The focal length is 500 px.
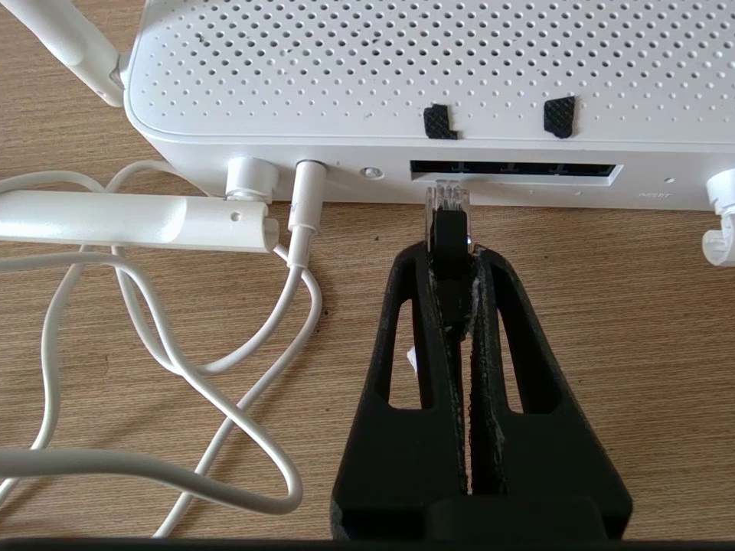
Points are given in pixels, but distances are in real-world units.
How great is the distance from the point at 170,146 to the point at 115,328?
5.9 cm

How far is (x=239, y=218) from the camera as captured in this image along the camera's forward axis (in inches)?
5.28

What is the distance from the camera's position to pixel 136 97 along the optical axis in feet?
0.466

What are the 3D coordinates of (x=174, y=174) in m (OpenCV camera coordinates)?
(-0.065, -0.034, 0.174)

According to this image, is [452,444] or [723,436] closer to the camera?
[452,444]

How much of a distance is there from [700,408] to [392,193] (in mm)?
106

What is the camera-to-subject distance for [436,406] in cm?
8.2

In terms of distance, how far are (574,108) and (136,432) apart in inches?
5.80

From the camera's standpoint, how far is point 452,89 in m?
0.128

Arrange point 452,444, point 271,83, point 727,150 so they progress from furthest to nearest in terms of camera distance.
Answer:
point 271,83 → point 727,150 → point 452,444

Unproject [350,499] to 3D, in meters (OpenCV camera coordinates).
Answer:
(-0.002, 0.031, 0.068)

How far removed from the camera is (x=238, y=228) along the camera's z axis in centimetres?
13.4

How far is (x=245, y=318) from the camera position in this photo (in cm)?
15.3

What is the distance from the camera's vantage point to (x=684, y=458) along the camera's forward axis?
125mm

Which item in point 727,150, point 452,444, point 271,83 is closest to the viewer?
point 452,444

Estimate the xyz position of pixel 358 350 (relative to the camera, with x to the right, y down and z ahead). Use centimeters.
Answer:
(-0.2, 2.2, 14.7)

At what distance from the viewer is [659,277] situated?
0.463ft

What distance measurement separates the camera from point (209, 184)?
0.159m

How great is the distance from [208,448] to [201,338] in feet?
0.107

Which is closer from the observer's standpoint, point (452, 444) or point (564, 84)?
point (452, 444)

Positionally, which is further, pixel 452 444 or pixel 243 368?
pixel 243 368

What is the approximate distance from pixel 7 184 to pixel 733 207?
0.195 metres

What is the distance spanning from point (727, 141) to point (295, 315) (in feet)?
0.405
